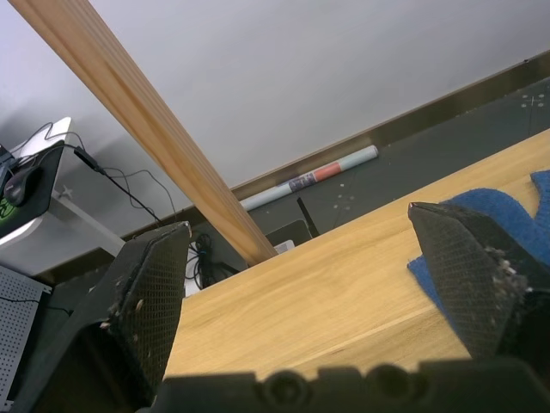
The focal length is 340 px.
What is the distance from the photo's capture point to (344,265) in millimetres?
315

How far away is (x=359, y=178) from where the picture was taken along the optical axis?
1197mm

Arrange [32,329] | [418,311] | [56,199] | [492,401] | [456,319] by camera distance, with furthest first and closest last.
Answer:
[32,329], [56,199], [418,311], [456,319], [492,401]

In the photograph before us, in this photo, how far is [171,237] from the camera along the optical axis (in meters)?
0.09

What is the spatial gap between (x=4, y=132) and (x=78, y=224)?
1.291 feet

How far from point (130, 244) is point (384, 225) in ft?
0.90

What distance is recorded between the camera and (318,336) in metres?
0.28

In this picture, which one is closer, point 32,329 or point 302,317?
point 302,317

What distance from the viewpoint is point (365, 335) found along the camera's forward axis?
0.884 feet

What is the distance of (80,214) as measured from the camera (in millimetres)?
913

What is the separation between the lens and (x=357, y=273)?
0.30m

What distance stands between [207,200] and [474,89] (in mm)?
1166

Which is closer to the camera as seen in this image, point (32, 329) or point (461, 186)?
point (461, 186)

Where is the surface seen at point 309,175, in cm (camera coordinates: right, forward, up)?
(11.7, 123.3, 9.9)

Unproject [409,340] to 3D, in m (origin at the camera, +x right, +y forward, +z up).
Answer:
(0.099, 0.252, -0.103)

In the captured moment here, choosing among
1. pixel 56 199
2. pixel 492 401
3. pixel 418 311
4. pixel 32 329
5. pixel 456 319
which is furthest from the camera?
pixel 32 329

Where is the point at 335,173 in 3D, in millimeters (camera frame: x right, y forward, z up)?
(211, 1232, 108)

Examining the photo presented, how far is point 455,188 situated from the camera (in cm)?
31.5

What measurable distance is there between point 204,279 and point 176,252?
3.661 feet

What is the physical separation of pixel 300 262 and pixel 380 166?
37.21 inches

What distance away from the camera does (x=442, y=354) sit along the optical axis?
237 millimetres

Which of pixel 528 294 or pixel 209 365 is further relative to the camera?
pixel 209 365

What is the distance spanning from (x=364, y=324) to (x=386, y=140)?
3.490ft
